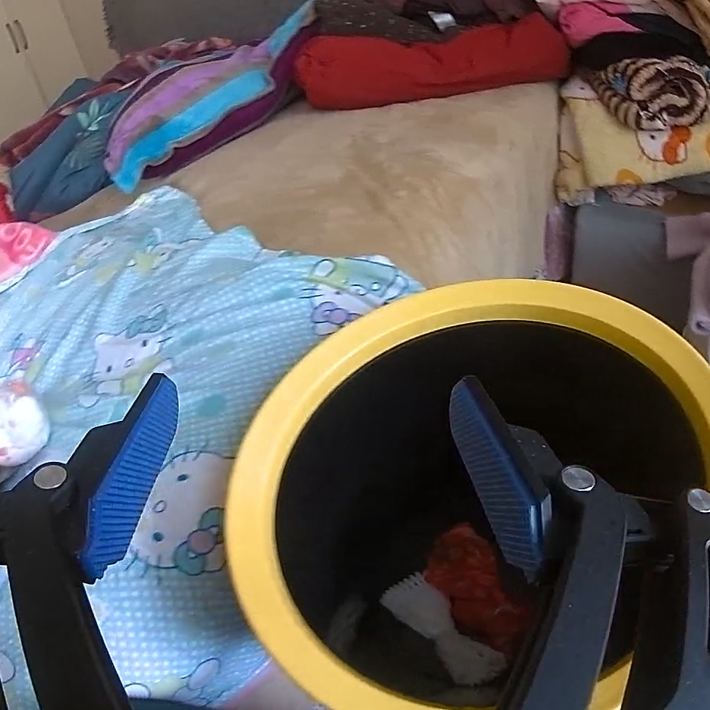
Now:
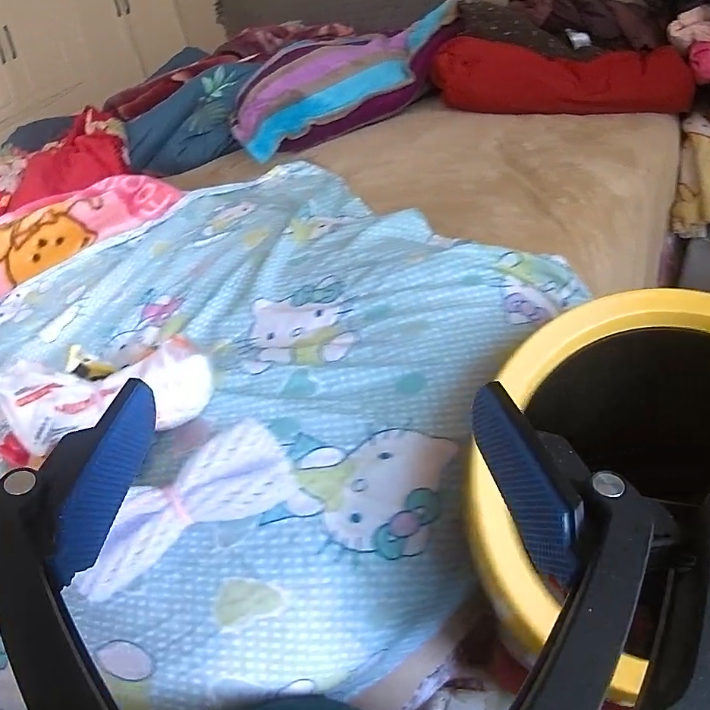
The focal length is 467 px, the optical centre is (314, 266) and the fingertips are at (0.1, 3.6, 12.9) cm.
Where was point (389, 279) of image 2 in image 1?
[204, 303]
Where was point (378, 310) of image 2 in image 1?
[192, 335]
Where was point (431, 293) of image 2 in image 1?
[240, 312]
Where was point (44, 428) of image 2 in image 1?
out of view
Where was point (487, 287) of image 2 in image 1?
[296, 300]
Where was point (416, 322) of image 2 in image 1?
[223, 344]
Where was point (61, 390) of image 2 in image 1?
out of view
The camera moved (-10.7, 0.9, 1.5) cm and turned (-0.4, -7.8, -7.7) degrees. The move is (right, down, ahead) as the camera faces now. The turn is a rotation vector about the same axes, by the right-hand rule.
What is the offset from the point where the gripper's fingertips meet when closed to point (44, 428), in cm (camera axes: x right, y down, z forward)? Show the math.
In image 1: out of view, so can't triangulate
Depth by eye: about 26.4 cm
Right of the camera: about -18.3 cm
Down from the camera: about 11.1 cm
From the fingertips = (right, down, depth) - fingertips = (-18.3, 11.1, 26.4) - (0.1, 3.6, 12.9) = (-18.4, 7.5, 13.5) cm
Between the fingers? no
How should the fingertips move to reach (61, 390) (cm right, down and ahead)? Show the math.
In image 1: out of view, so can't triangulate
Depth by eye: about 27.9 cm
Right of the camera: about -17.4 cm
Down from the camera: about 8.5 cm
From the fingertips = (right, down, depth) - fingertips = (-17.4, 8.5, 27.9) - (0.1, 3.6, 12.9) = (-17.5, 4.9, 15.0) cm
Between the fingers? no
